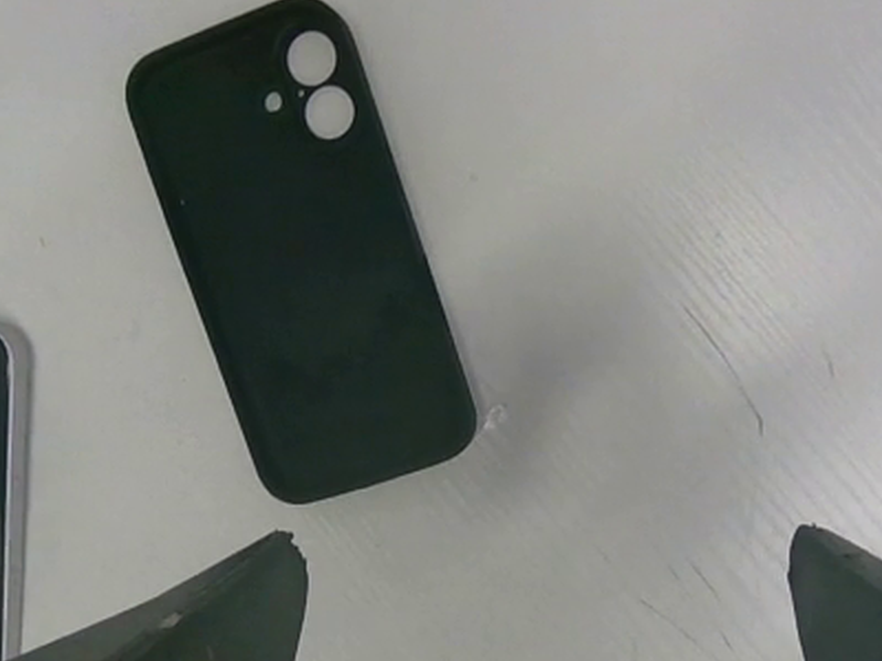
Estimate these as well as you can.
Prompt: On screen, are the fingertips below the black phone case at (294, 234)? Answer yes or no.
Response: Yes.

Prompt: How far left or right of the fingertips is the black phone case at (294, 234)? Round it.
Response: Left: 0.08 m.

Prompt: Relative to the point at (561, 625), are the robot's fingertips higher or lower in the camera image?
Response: Higher.

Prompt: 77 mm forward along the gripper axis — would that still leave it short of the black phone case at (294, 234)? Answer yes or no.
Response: Yes.

